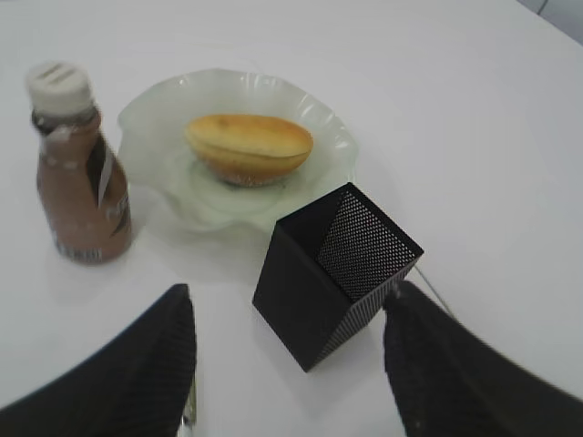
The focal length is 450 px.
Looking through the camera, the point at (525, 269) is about 45 cm away.
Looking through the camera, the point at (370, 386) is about 34 cm away.
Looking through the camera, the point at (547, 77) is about 72 cm away.
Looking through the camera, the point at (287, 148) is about 41 cm away.
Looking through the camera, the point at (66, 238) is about 33 cm away.
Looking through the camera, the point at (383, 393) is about 34 cm away.
